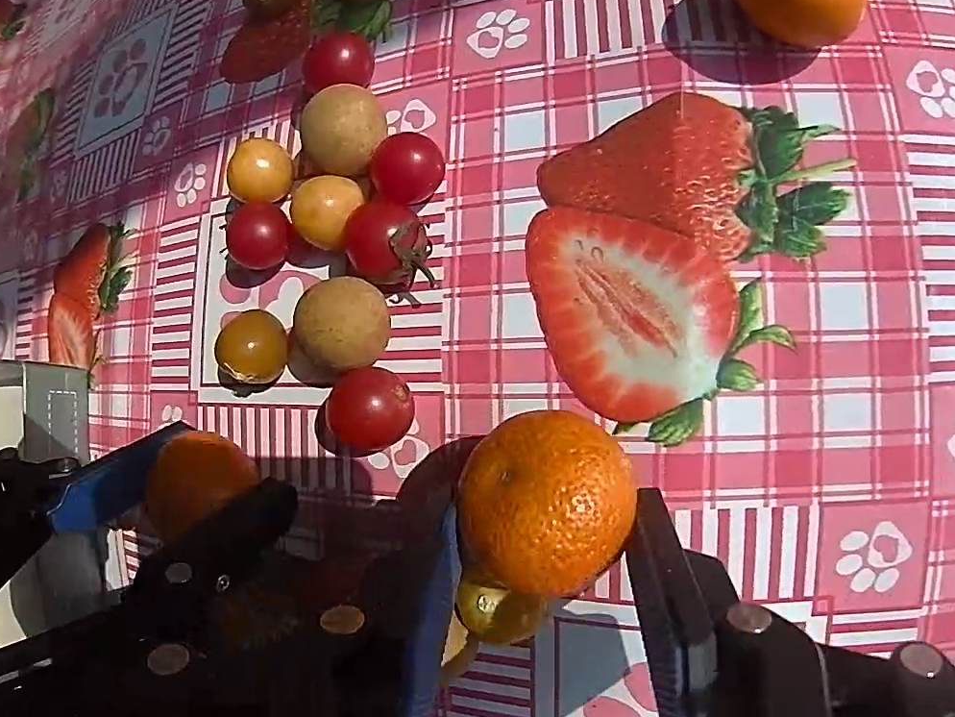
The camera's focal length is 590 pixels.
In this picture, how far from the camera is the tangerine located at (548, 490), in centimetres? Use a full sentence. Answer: In camera coordinates, the tangerine located at (548, 490) has a depth of 10.5 cm.
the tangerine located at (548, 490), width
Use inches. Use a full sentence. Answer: The span of the tangerine located at (548, 490) from edge to edge is 1.3 in.
